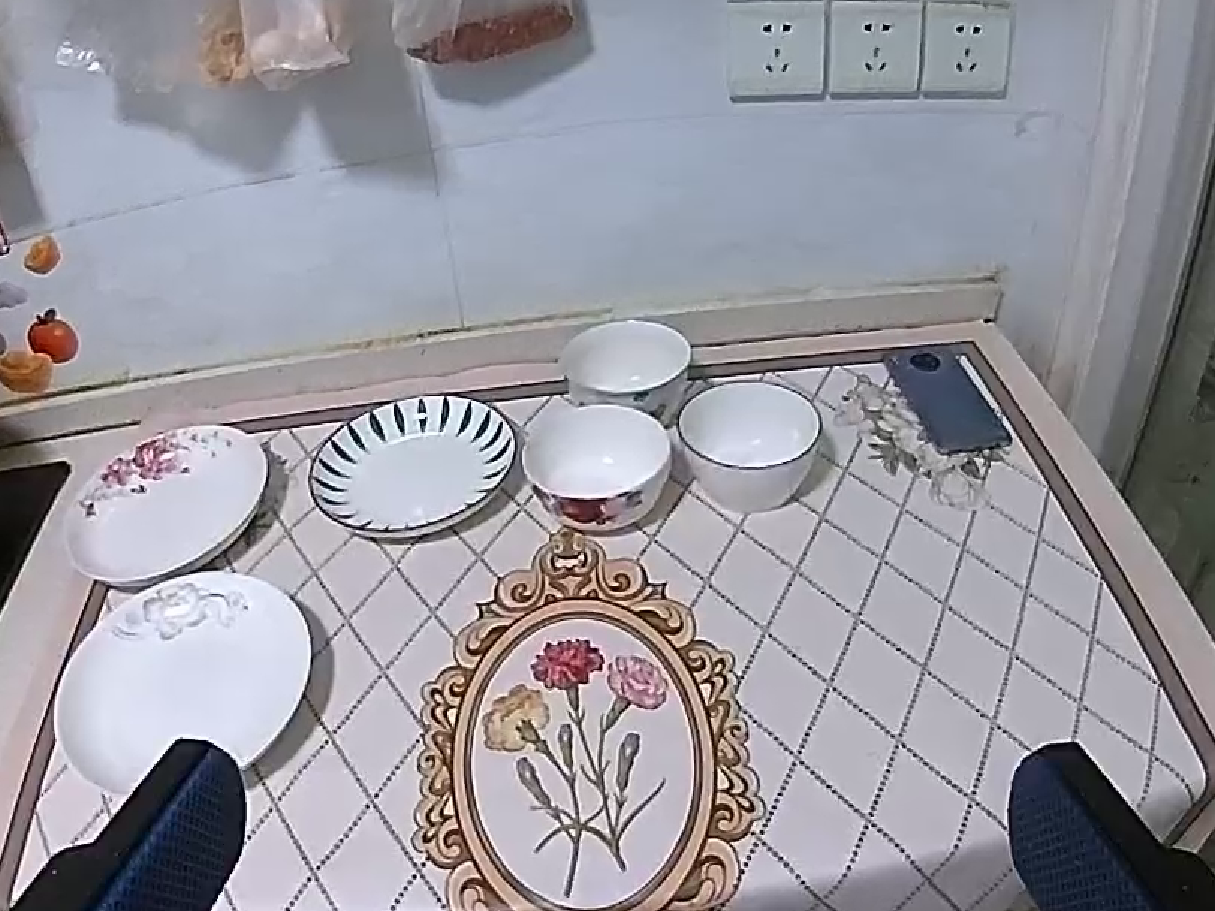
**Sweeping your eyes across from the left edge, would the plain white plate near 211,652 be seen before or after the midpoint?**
Before.

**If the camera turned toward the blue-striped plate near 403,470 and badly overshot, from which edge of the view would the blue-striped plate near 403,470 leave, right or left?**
Right.

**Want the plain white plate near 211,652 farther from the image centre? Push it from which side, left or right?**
Right.

